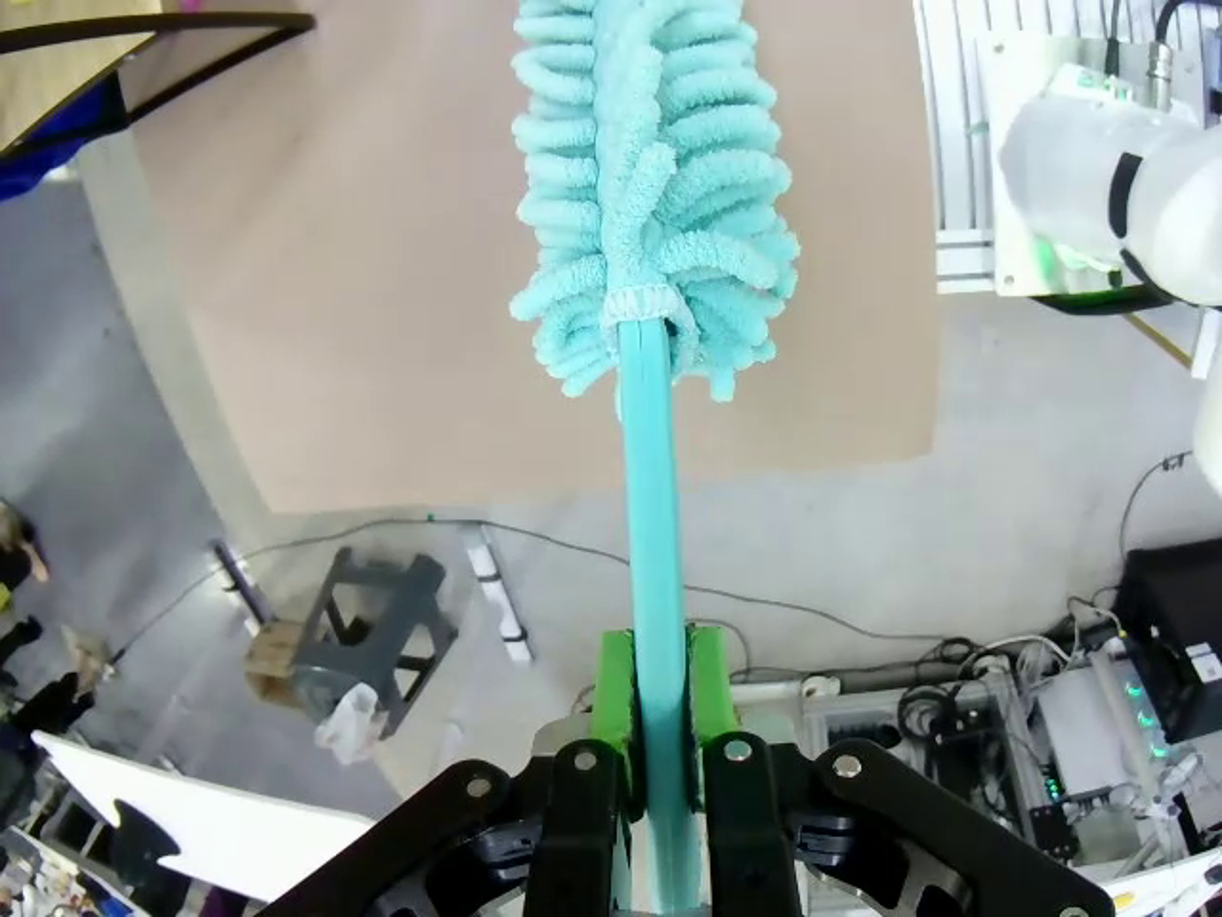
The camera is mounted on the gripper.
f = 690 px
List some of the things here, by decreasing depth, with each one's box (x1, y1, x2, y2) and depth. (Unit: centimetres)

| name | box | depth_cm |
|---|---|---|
| cardboard box | [244, 621, 304, 709] | 195.0 |
| gray plastic step stool | [292, 546, 456, 737] | 158.4 |
| white plastic bag | [315, 684, 384, 766] | 148.3 |

